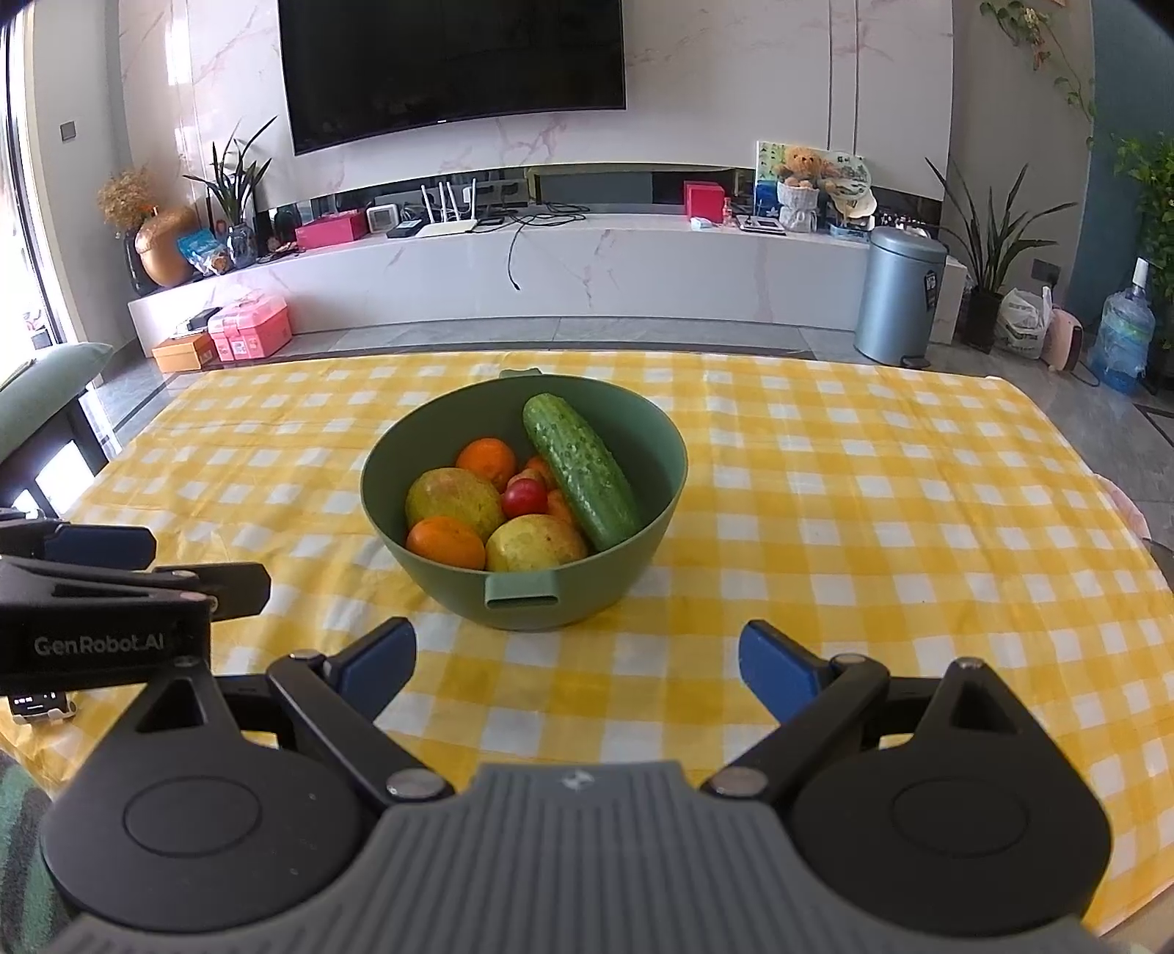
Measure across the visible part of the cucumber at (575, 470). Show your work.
Physical size ~ 3.6 cm
Edge pixels: (557, 481), (609, 451)
Apparent size = sqrt((609 - 557)**2 + (481 - 451)**2) = 60 px
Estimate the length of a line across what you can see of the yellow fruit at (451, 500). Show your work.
Physical size ~ 6.1 cm
Edge pixels: (407, 493), (501, 509)
Apparent size = sqrt((501 - 407)**2 + (509 - 493)**2) = 95 px
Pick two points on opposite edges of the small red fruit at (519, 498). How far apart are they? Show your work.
Physical size ~ 2.8 cm
Edge pixels: (501, 501), (545, 494)
Apparent size = sqrt((545 - 501)**2 + (501 - 494)**2) = 45 px
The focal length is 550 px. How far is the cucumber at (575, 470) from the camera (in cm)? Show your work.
Distance = focal length * physical size / apparent size = 550 * 3.6 / 60 = 33.0 cm
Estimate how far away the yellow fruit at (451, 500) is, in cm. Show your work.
Distance = focal length * physical size / apparent size = 550 * 6.1 / 95 = 35.3 cm
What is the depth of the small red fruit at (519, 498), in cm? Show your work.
Distance = focal length * physical size / apparent size = 550 * 2.8 / 45 = 34.2 cm
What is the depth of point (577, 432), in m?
0.35
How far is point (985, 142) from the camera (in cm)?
129.3
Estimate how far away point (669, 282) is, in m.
1.64
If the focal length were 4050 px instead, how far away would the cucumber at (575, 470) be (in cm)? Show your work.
Distance = focal length * physical size / apparent size = 4050 * 3.6 / 60 = 243.0 cm
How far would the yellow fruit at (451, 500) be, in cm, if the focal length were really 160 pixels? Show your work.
Distance = focal length * physical size / apparent size = 160 * 6.1 / 95 = 10.3 cm
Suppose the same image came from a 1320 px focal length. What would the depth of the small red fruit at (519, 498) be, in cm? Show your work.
Distance = focal length * physical size / apparent size = 1320 * 2.8 / 45 = 82.1 cm
